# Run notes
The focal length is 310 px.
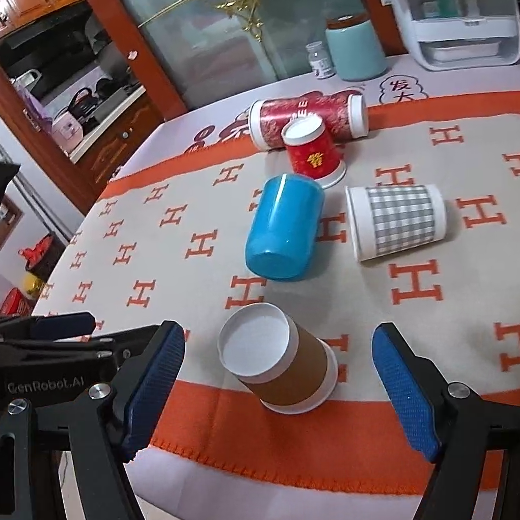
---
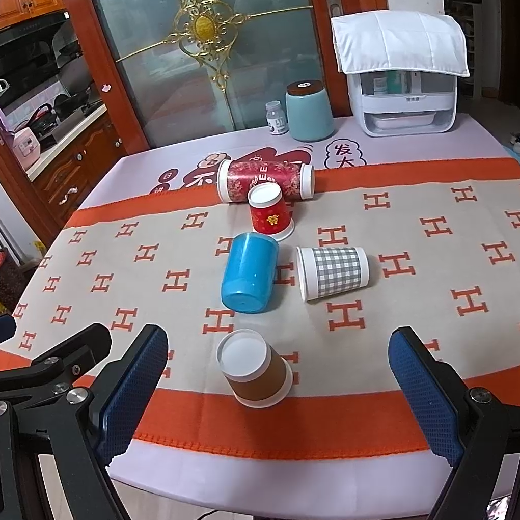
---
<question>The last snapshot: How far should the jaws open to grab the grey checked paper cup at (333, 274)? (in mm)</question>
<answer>68 mm.</answer>
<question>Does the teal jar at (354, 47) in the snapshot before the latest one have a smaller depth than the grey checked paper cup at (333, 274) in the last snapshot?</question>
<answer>No.</answer>
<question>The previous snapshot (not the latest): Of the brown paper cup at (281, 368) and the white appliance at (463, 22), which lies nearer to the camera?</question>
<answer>The brown paper cup.</answer>
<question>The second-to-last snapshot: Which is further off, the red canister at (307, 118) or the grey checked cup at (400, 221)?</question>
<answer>The red canister.</answer>
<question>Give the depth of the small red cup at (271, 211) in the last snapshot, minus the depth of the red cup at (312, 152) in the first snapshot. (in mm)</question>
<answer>131 mm.</answer>
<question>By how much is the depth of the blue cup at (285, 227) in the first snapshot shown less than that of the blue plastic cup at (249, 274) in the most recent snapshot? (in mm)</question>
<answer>118 mm.</answer>
